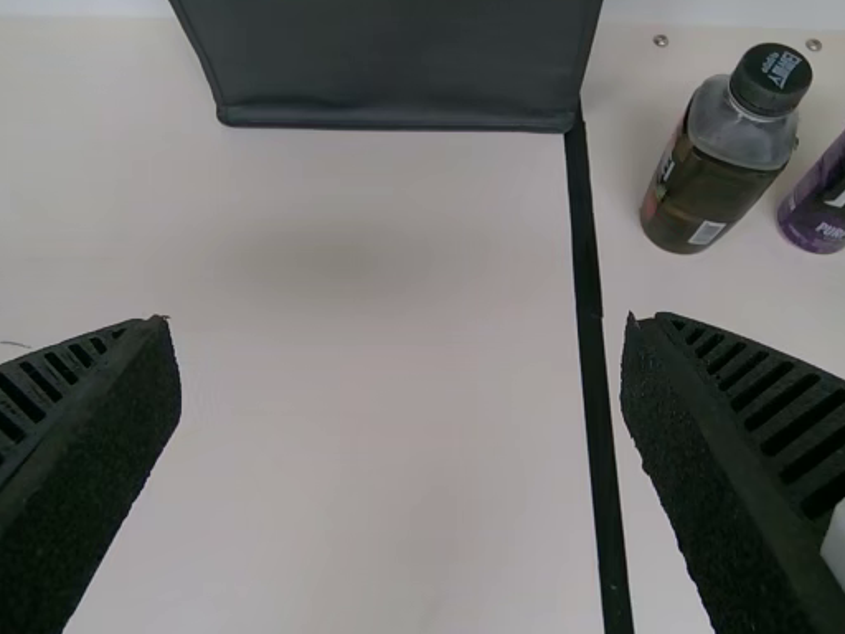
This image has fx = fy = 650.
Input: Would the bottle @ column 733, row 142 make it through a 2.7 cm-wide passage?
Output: no
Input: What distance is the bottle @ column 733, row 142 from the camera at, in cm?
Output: 38.2 cm
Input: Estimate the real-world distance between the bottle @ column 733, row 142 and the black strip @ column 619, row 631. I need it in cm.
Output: 29.9 cm
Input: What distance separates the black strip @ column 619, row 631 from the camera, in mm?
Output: 386 mm
